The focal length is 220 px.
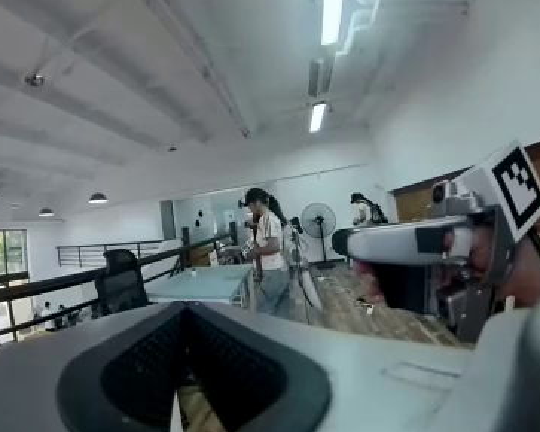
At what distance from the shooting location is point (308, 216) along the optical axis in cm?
549.6

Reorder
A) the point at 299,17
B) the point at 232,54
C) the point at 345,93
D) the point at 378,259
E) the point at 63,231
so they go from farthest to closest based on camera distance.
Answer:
the point at 63,231, the point at 345,93, the point at 232,54, the point at 299,17, the point at 378,259

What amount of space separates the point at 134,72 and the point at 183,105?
4.456ft

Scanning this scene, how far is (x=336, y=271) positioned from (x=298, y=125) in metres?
3.561

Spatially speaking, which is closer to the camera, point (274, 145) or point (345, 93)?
point (345, 93)

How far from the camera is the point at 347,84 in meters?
3.855

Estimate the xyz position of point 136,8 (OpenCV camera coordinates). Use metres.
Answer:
(-1.239, -2.276, 1.528)

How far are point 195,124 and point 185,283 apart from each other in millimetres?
4165

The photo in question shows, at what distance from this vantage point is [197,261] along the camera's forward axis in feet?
14.231

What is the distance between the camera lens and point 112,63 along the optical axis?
2140 millimetres

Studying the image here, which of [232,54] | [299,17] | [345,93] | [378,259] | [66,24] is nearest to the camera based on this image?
[378,259]

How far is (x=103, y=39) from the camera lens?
1.731 meters

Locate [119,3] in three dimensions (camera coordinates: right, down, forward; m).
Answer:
(-1.350, -2.245, 1.369)

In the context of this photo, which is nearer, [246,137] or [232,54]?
[232,54]

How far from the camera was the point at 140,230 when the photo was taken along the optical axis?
5.603 m

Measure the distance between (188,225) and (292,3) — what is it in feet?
18.609

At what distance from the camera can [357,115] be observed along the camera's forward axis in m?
5.286

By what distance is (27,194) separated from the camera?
13.551 feet

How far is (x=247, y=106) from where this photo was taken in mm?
4303

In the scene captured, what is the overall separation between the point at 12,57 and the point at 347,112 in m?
6.322

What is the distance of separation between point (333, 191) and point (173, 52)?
4.585 m

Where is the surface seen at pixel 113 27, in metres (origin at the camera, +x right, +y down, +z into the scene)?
(-1.630, -2.243, 1.642)

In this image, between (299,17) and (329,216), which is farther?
(329,216)
